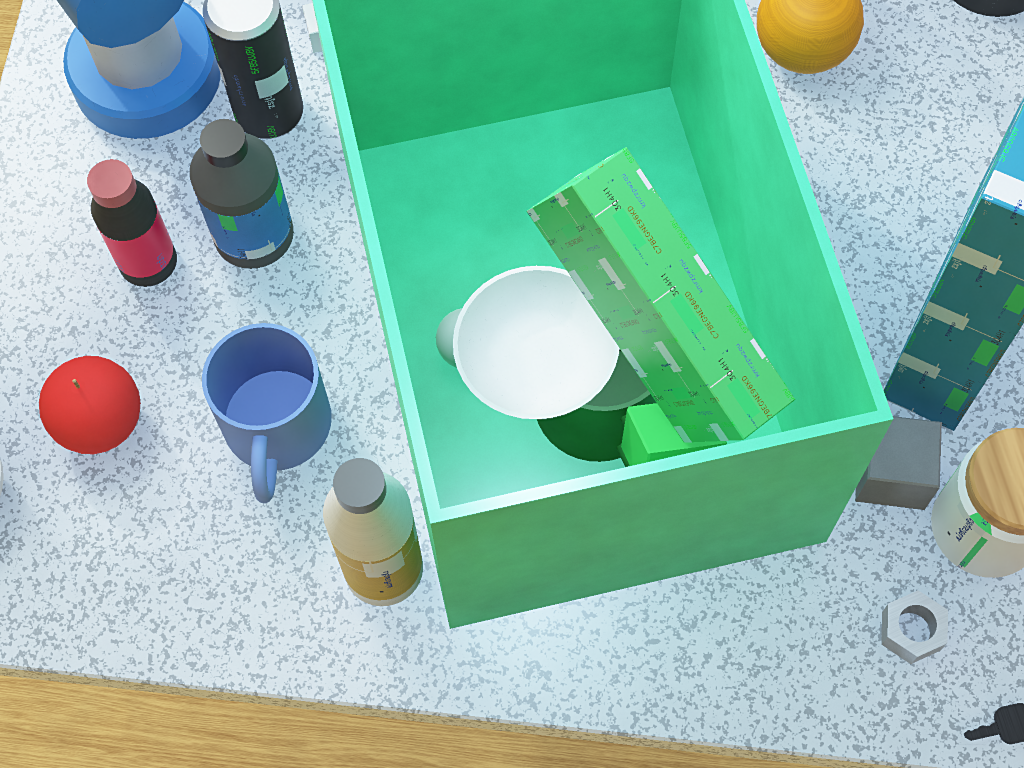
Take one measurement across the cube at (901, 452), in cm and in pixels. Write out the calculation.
True size ~ 6.2 cm
Endpoints: (895, 506), (906, 418)
Size in pixels = sqrt((906 - 895)**2 + (506 - 418)**2) = 89 px
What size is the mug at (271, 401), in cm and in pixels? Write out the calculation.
True size ~ 10.3 cm
Endpoints: (237, 329), (301, 463)
Size in pixels = sqrt((301 - 237)**2 + (463 - 329)**2) = 148 px
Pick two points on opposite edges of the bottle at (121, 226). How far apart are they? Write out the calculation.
True size ~ 4.2 cm
Endpoints: (102, 236), (157, 208)
Size in pixels = sqrt((157 - 102)**2 + (236 - 208)**2) = 62 px
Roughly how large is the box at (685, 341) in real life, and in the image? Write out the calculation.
True size ~ 17.2 cm
Endpoints: (575, 177), (748, 435)
Size in pixels = sqrt((748 - 575)**2 + (435 - 177)**2) = 311 px
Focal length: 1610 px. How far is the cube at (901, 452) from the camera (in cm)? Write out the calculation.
Depth = focal length * true size / size in pixels = 1610 * 6.2 / 89 = 112.2 cm
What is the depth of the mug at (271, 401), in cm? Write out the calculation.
Depth = focal length * true size / size in pixels = 1610 * 10.3 / 148 = 112.0 cm
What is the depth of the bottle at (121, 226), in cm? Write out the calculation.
Depth = focal length * true size / size in pixels = 1610 * 4.2 / 62 = 109.1 cm
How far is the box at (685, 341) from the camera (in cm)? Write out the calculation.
Depth = focal length * true size / size in pixels = 1610 * 17.2 / 311 = 89.0 cm
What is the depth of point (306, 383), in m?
1.13
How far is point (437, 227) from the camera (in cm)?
118.3
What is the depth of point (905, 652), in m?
1.04
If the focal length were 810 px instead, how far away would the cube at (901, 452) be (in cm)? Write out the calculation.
Depth = focal length * true size / size in pixels = 810 * 6.2 / 89 = 56.4 cm
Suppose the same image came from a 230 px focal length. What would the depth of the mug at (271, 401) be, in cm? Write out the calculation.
Depth = focal length * true size / size in pixels = 230 * 10.3 / 148 = 16.0 cm
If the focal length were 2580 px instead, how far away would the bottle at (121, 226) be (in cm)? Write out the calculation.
Depth = focal length * true size / size in pixels = 2580 * 4.2 / 62 = 174.8 cm
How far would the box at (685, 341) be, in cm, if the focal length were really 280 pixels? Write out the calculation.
Depth = focal length * true size / size in pixels = 280 * 17.2 / 311 = 15.5 cm
